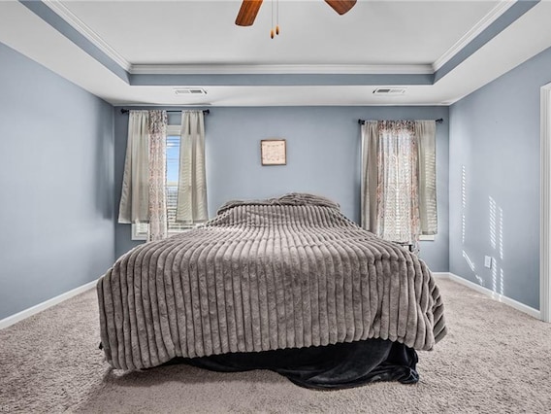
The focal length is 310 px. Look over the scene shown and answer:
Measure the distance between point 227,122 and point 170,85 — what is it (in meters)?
0.91

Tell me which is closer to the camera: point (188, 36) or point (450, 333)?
point (450, 333)

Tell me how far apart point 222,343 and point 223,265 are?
1.25ft

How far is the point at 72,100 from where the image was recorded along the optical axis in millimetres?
3312

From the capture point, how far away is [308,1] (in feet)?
7.48

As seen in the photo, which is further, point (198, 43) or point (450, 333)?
point (198, 43)

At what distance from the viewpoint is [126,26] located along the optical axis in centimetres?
261

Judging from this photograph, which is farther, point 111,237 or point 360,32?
point 111,237

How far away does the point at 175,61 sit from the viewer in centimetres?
329

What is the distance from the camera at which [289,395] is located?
1498 millimetres

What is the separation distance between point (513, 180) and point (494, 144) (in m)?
0.48

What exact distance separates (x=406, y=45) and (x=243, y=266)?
2.71 m

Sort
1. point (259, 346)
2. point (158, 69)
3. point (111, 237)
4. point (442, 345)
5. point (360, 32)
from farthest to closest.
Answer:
1. point (111, 237)
2. point (158, 69)
3. point (360, 32)
4. point (442, 345)
5. point (259, 346)

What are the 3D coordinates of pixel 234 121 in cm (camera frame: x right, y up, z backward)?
(-55, 113, -411)

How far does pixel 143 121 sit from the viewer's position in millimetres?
4068

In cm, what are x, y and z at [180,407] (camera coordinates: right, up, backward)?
(-44, -93, -143)

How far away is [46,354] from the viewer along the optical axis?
1.97 meters

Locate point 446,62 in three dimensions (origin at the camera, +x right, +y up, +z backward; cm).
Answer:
(175, 147, -312)

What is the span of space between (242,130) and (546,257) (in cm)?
345

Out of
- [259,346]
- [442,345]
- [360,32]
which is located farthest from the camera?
[360,32]

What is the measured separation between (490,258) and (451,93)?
1.96m

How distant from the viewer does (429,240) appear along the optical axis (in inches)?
163

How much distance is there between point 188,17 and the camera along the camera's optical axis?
97.4 inches
